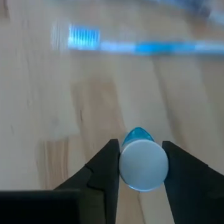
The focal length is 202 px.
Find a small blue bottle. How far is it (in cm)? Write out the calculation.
Location: (142, 165)
Edges: (123, 180), (158, 145)
Size in the image = sqrt((158 - 123)^2 + (180 - 145)^2) = 49 px
Actual size: about 2.1 cm
Depth = focal length * actual size / size in the image = 202 * 2.1 / 49 = 8.7 cm
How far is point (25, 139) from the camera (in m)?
0.182
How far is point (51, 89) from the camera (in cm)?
19.0
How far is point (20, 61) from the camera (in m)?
0.192
